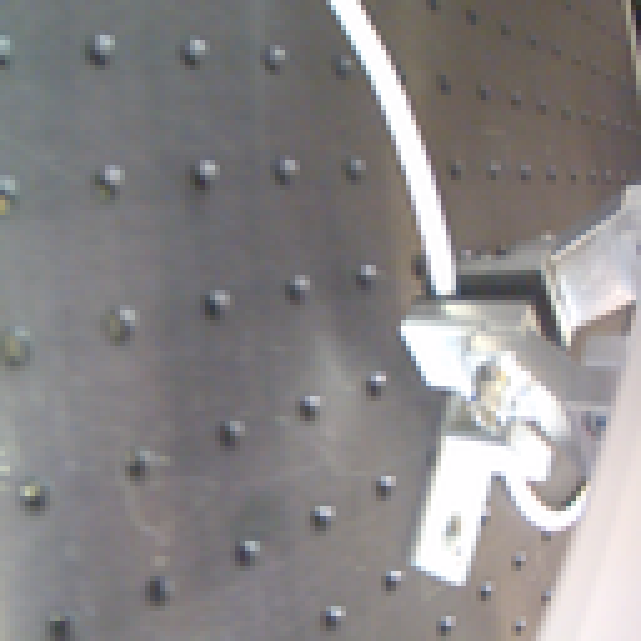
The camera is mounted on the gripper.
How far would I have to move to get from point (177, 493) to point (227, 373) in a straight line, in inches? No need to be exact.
roughly 1 in
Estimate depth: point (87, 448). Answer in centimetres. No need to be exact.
11 cm.
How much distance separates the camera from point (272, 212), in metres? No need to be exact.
0.14 m from the camera.
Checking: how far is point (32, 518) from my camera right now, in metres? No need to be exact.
I'd estimate 0.10 m.
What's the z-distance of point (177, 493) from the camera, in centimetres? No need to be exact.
Depth: 12 cm.
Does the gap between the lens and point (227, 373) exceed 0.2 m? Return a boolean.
false
